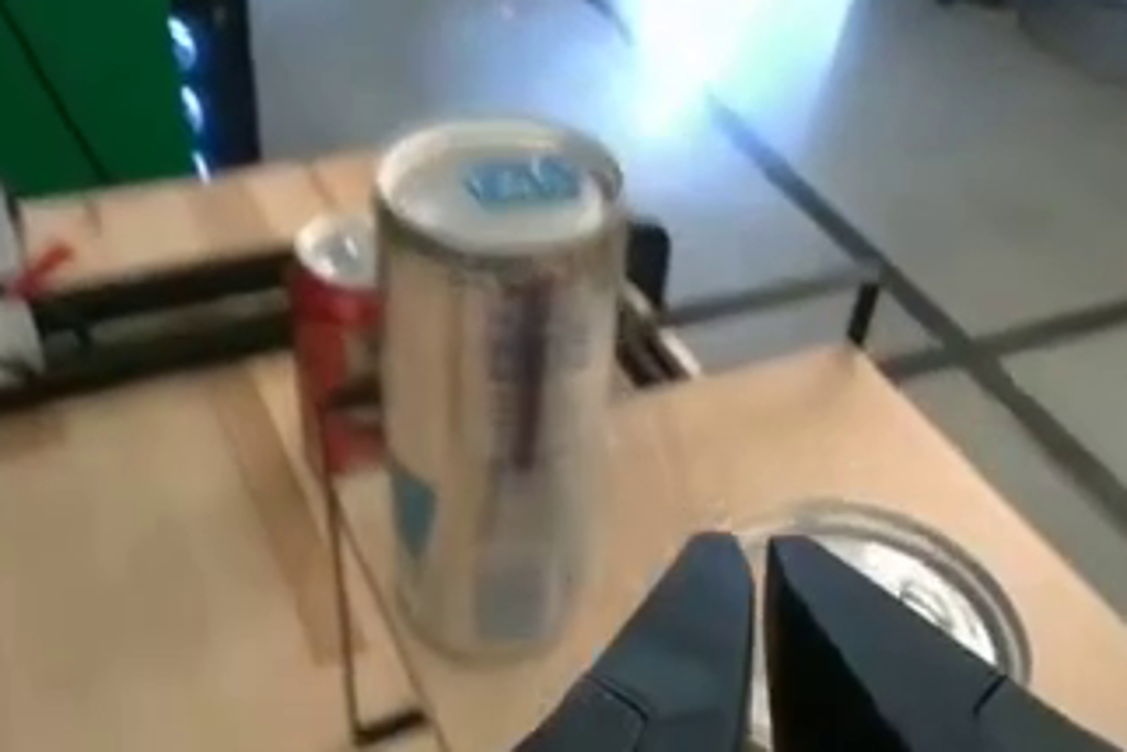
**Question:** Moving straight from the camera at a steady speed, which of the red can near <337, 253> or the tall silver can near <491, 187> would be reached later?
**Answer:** the red can

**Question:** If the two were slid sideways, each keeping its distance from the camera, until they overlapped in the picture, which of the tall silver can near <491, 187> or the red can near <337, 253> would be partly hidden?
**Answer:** the red can

